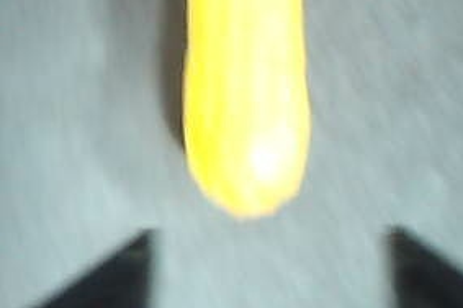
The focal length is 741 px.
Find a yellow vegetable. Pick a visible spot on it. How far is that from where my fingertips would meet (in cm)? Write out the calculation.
Where the fingertips would meet: pixel (272, 253), depth ~ 13.3 cm
Yellow vegetable: pixel (246, 22), depth ~ 24.3 cm
Forward = object depth - fingertip depth = 24.3 - 13.3 = 11.0 cm
Right of the fingertips ~ -0.8 cm
Down from the fingertips ~ -5.3 cm
Total distance = sqrt(forward**2 + right**2 + down**2) = sqrt(11.0**2 + (-0.8)**2 + (-5.3)**2) = 12.2 cm
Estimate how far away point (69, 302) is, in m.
0.10
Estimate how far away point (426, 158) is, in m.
0.30
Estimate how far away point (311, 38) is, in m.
0.30
